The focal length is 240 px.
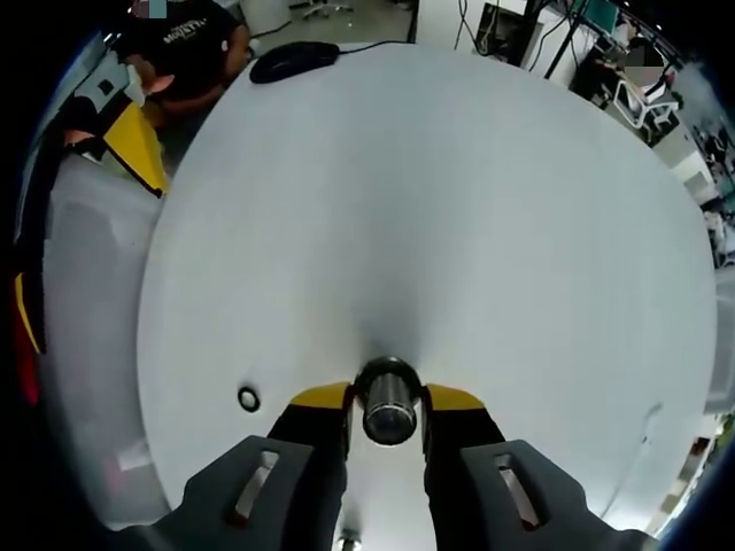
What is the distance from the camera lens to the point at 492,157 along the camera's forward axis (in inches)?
6.30

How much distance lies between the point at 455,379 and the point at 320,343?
0.084 m

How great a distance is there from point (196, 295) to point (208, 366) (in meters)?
0.055

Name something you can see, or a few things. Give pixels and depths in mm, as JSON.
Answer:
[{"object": "large bolt", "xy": [388, 416], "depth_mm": 73}]

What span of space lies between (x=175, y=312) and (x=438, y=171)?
236mm

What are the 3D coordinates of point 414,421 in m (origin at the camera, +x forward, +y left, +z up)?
(0.073, -0.013, -0.049)

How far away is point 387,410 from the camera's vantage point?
74mm

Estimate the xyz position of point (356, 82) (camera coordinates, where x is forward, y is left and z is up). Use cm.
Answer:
(18.4, 2.0, 19.8)

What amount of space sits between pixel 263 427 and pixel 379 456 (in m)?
0.080

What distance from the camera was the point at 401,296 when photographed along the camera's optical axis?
14.4cm

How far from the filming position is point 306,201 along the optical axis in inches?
6.27

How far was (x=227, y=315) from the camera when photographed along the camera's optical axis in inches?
5.80

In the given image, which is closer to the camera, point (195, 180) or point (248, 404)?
point (248, 404)

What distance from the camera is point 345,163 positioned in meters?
0.164

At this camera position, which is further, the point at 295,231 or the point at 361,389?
the point at 295,231

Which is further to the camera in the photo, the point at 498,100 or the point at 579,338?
the point at 498,100

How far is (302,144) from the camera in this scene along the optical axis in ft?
0.559

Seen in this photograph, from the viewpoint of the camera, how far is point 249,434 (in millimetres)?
130
